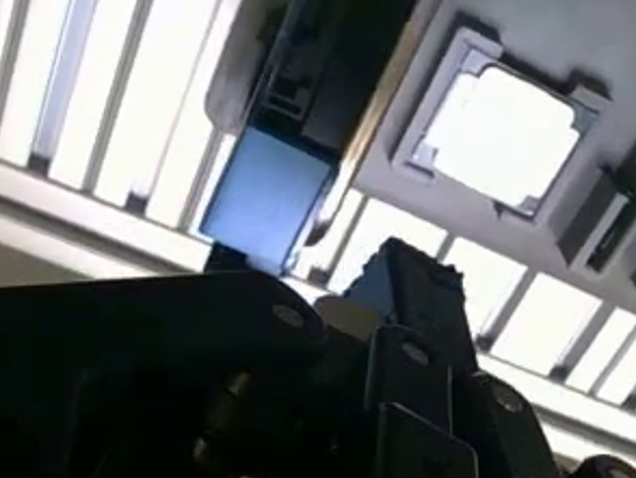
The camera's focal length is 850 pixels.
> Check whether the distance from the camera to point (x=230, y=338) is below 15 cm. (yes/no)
Yes.
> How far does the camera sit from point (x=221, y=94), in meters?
About 0.326 m.
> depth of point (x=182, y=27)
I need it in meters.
About 0.323 m.
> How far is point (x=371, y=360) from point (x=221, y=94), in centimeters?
About 22.9 cm.
